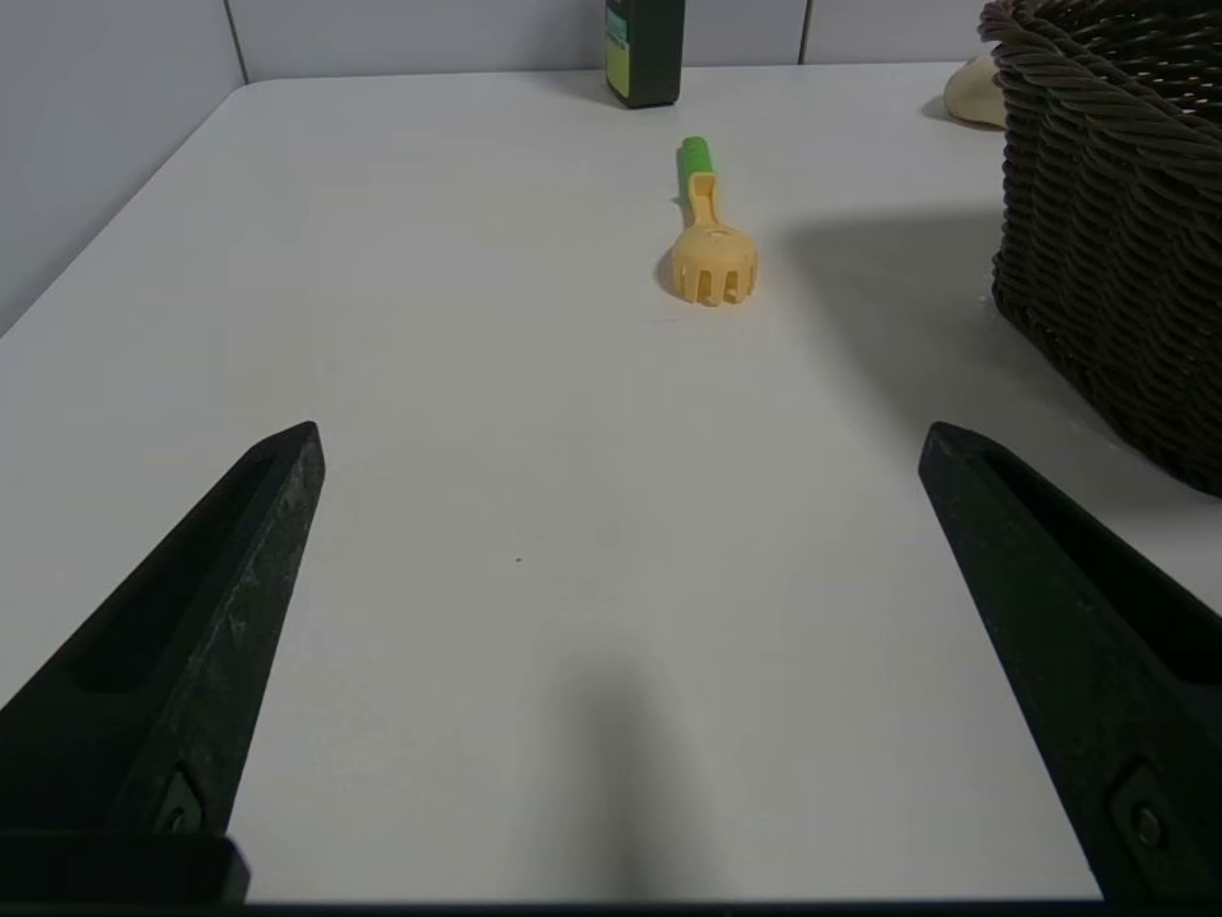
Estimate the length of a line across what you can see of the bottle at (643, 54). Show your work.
True size ≈ 4.9 cm
Opposite edges: (606, 54), (681, 54)
Size in pixels = 681 − 606 = 75 px
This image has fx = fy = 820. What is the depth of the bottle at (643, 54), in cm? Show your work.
Distance = focal length × true size ÷ size in pixels = 820 × 4.9 ÷ 75 = 53.6 cm
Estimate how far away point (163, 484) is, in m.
0.291
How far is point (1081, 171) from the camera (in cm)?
25.8
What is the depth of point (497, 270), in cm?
38.5
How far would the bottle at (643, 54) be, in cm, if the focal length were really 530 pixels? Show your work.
Distance = focal length × true size ÷ size in pixels = 530 × 4.9 ÷ 75 = 34.6 cm
